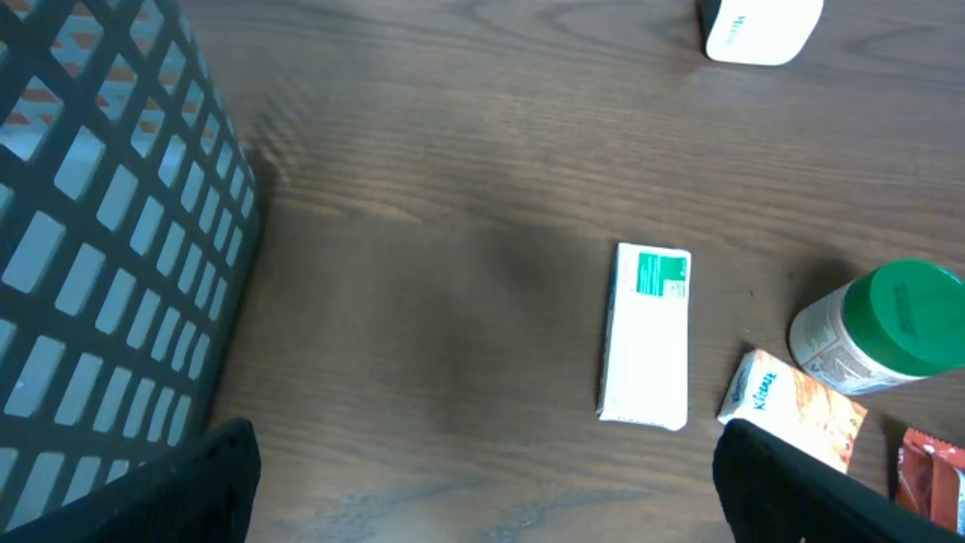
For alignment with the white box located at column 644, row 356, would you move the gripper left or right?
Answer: Going by the photo, right.
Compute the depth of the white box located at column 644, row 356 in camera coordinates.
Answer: I'd estimate 12.4 inches.
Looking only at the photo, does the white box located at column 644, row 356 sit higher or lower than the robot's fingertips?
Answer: In the photo, the white box located at column 644, row 356 appears higher than the robot's fingertips.
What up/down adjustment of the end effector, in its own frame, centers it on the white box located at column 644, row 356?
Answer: Move the gripper 4.5 inches down.
